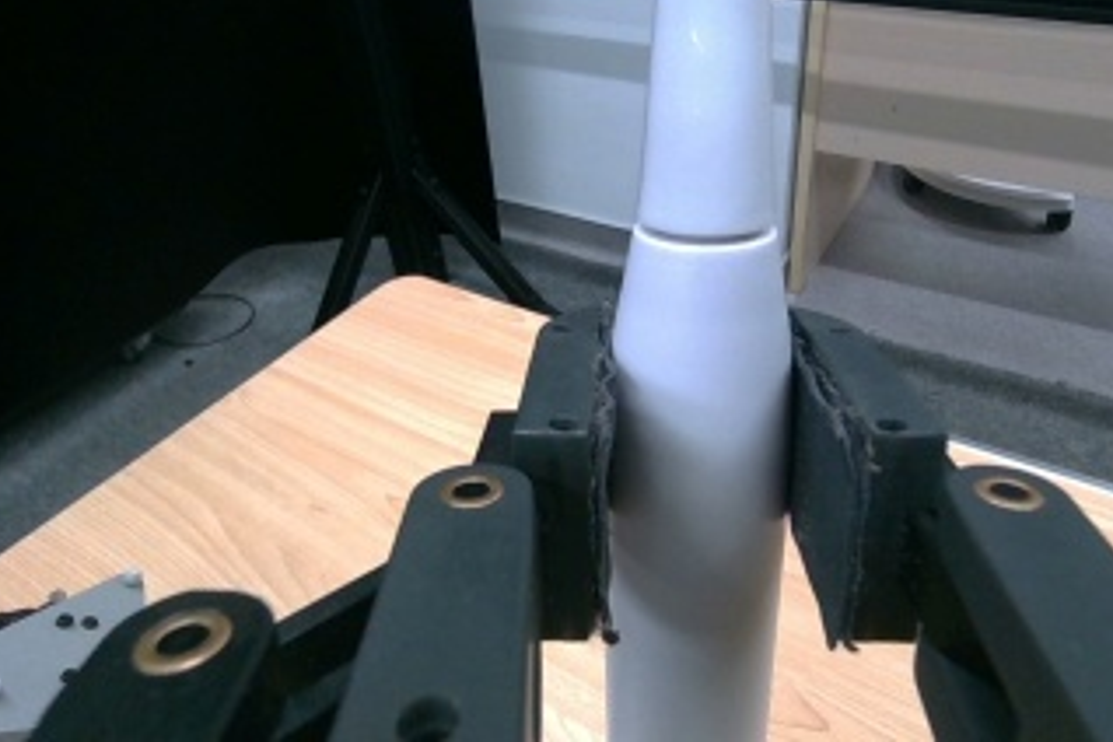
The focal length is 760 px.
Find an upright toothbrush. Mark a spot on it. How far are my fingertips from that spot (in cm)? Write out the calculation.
Where the fingertips would meet: pixel (688, 366), depth: about 11.2 cm
Upright toothbrush: pixel (701, 337), depth: about 8.5 cm
Forward = object depth - fingertip depth = 8.5 - 11.2 = -2.7 cm
Right of the fingertips: about -0.1 cm
Down from the fingertips: about -0.5 cm
Straight-line distance = sqrt(forward^2 + right^2 + down^2) = sqrt((-2.7)^2 + (-0.1)^2 + (-0.5)^2) = 2.7 cm
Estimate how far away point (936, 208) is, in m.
1.75
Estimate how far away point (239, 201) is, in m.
1.51
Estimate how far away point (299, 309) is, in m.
1.65
